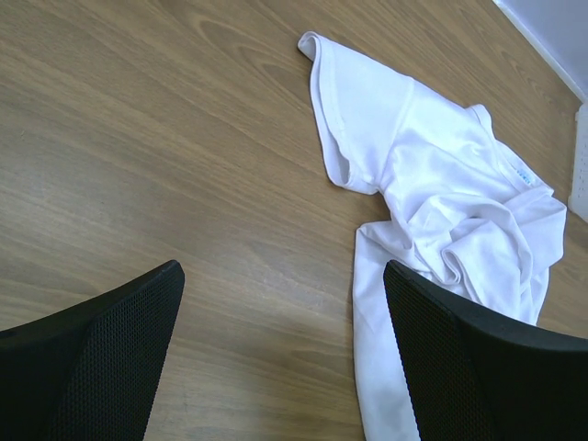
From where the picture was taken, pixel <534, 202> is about 398mm away.
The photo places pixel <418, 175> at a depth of 372mm.
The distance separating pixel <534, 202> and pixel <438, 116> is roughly 146mm.
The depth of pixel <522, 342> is 68mm.
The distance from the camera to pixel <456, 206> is 375mm.
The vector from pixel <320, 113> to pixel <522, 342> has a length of 285mm.
